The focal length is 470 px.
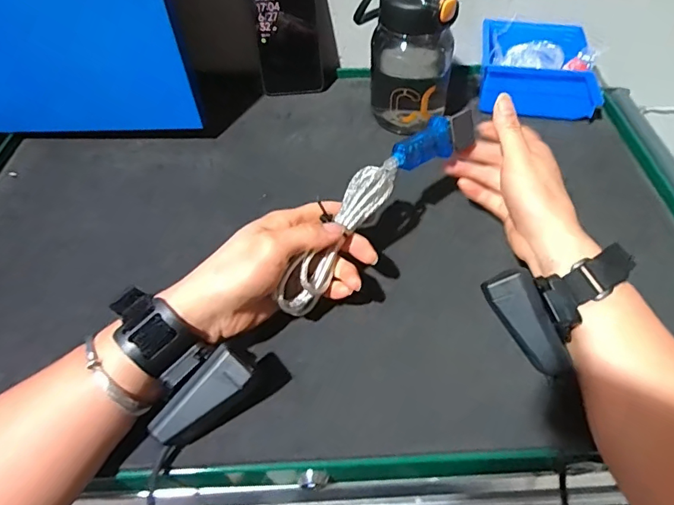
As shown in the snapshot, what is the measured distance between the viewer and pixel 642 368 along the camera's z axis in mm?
284

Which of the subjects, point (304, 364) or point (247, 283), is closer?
point (247, 283)

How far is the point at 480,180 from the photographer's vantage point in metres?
0.423

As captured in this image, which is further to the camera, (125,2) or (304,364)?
(125,2)

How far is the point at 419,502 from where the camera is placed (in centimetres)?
45.6

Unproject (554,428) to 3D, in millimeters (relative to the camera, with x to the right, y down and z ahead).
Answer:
(151, 120, 327)

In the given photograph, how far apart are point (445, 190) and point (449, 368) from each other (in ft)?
0.600

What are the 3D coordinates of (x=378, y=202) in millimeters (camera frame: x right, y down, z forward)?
(34, -41, 370)

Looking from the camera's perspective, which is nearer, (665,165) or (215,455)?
(215,455)

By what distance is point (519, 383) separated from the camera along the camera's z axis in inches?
13.92

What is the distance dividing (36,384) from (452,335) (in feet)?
0.947

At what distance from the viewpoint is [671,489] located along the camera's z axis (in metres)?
0.269

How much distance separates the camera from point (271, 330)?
390 millimetres

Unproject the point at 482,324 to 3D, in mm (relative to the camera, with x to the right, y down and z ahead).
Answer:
(121, 58, 388)

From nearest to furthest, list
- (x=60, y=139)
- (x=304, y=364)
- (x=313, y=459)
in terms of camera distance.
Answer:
(x=313, y=459) < (x=304, y=364) < (x=60, y=139)

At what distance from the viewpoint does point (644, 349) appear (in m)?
0.287

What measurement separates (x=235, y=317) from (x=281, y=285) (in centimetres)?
3.8

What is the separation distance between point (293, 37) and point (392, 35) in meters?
0.370

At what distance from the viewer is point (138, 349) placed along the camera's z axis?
30.9cm

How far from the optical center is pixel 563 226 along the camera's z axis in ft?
1.049

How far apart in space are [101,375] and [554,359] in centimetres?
28.5

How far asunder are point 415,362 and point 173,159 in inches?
13.08

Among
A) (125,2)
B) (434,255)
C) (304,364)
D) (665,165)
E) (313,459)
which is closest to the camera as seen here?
(313,459)
